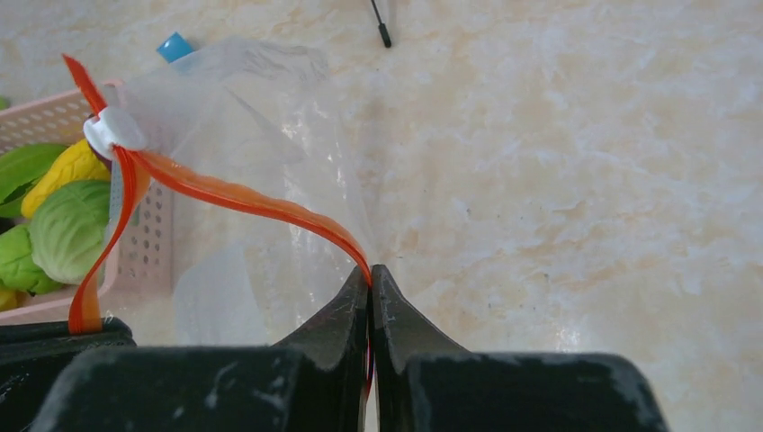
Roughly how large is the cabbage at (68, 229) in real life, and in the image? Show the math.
Physical span: about 8.7 cm
Endpoints: (65, 282), (71, 183)
Span in the image = sqrt((71 - 65)^2 + (282 - 183)^2) = 99 px
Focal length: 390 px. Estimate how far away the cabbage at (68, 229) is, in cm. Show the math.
Depth = focal length * physical span / span in the image = 390 * 8.7 / 99 = 34.3 cm
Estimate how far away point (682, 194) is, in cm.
31.4
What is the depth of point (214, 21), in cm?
47.5
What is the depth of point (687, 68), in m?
0.342
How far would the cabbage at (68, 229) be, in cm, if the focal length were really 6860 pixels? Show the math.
Depth = focal length * physical span / span in the image = 6860 * 8.7 / 99 = 602.8 cm
